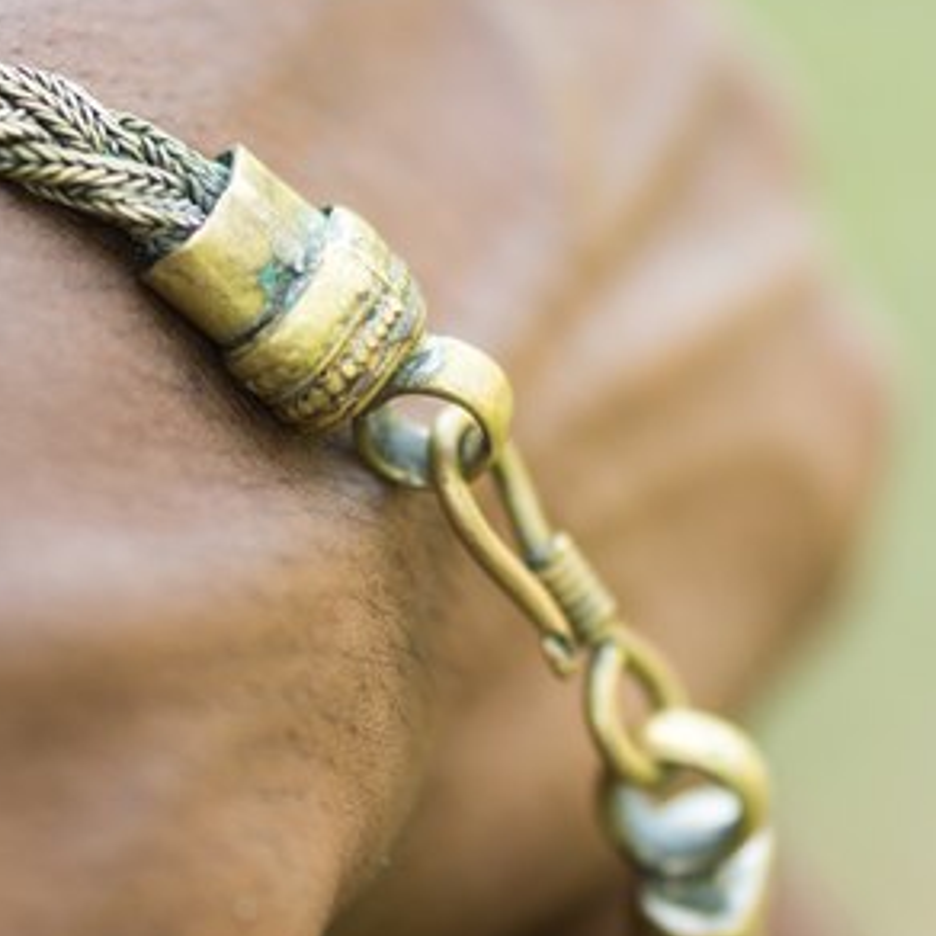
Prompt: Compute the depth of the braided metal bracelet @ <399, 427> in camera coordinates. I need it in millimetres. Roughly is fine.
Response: 176 mm.

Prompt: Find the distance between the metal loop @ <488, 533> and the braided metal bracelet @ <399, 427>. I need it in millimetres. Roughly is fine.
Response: 6 mm.

